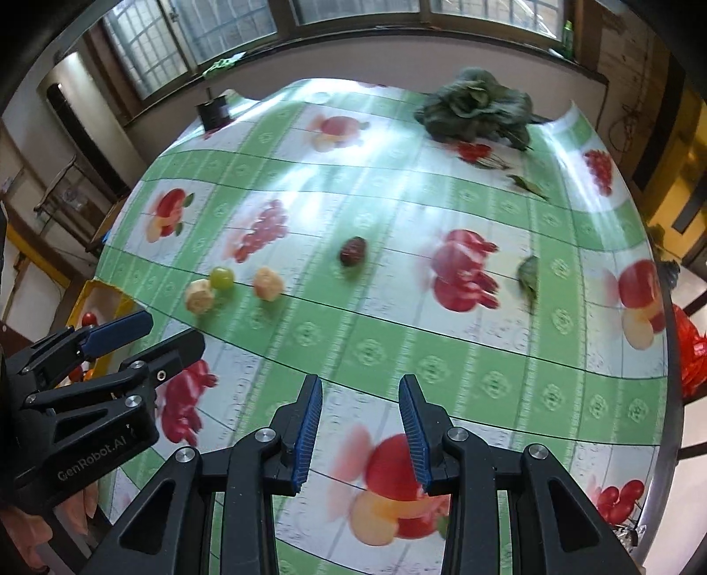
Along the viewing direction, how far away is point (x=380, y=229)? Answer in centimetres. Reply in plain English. It's roughly 25.6 cm from the lens.
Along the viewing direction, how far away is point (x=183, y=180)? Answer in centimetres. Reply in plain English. It's roughly 32.4 cm from the lens.
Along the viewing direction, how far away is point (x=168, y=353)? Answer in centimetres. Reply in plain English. It's roughly 11.2 cm from the lens.
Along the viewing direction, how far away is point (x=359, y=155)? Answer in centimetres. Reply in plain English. It's roughly 32.0 cm from the lens.
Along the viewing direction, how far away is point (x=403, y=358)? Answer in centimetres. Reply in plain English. It's roughly 19.9 cm from the lens.
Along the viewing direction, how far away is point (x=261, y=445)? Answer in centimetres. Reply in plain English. It's roughly 7.2 cm from the lens.
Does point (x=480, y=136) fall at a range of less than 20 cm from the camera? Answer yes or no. no
